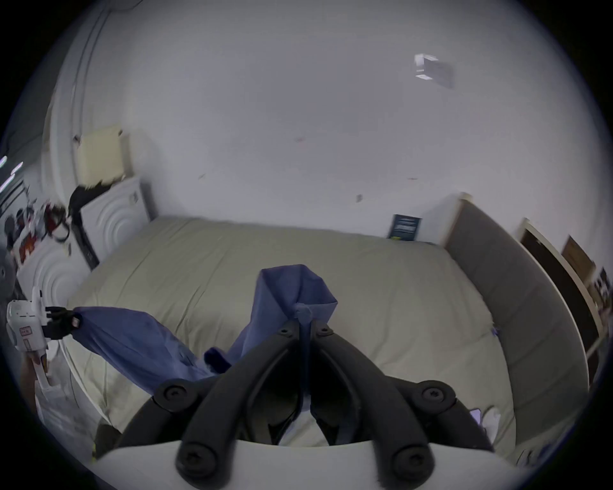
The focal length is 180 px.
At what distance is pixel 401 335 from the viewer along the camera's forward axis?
1.517ft

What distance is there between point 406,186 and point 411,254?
37.1cm

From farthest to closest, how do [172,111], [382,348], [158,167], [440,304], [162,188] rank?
[162,188] > [158,167] > [172,111] > [440,304] > [382,348]

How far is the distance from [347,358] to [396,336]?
1.710ft

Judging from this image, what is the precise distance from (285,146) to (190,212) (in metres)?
0.866

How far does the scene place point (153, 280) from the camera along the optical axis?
59.9 cm

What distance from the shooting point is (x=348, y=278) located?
0.685 meters

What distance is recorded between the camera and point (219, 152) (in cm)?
91.6

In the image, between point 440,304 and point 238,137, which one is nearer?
point 440,304

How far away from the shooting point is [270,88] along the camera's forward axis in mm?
693

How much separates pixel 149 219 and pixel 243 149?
1055 mm

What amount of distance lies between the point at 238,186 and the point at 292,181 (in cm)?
33.7

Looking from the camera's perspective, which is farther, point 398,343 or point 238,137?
point 238,137

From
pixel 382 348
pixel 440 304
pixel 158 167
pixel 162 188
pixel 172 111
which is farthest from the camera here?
pixel 162 188

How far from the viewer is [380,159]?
32.26 inches

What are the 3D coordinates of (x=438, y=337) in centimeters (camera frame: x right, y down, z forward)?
(42.7, 29.9, 43.3)

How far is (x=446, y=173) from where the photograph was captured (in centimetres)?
76.6

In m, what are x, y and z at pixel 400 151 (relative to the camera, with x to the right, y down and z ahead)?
(0.484, -0.485, 0.773)

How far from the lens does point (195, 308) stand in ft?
1.713

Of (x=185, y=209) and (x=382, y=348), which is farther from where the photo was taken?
(x=185, y=209)

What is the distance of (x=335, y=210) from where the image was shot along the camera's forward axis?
1012 mm

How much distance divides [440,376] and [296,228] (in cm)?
94.0

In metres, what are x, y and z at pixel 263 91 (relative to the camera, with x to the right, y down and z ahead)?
(-0.226, -0.800, 0.705)
